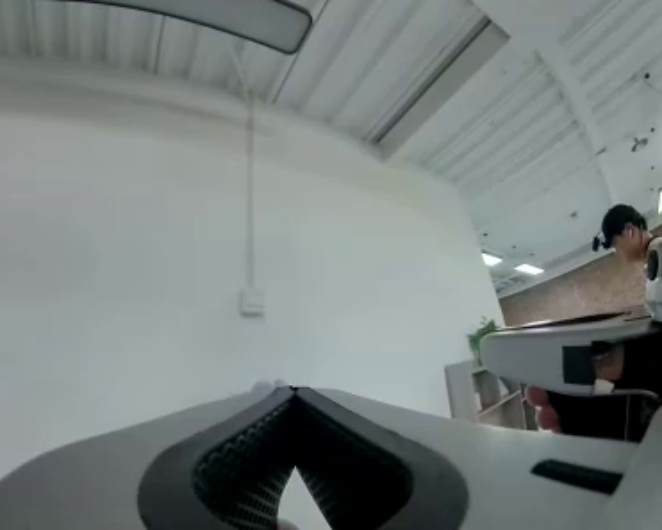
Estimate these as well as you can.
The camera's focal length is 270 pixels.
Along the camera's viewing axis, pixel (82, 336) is 59.0cm out.
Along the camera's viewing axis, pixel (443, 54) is 131.0cm out.
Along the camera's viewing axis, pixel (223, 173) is 109.8cm out.
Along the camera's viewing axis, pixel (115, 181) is 80.5cm out.
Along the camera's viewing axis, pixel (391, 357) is 120.4cm out.
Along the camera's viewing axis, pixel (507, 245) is 426.8cm out.
